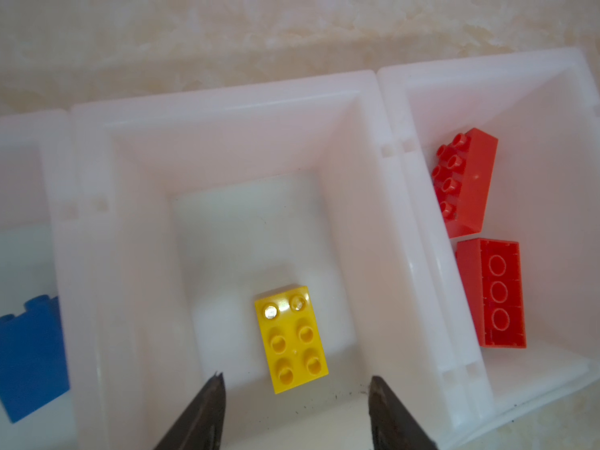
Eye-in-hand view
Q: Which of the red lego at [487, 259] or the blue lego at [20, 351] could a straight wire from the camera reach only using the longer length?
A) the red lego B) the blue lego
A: A
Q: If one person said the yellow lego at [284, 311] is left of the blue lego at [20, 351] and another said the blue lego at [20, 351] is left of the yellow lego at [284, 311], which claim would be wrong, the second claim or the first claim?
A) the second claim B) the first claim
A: B
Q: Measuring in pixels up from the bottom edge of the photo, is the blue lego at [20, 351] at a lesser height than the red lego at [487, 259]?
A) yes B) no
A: A
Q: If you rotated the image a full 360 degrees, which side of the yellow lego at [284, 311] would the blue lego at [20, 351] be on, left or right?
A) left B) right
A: A
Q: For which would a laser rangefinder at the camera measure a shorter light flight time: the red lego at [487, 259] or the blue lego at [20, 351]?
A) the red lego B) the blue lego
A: B
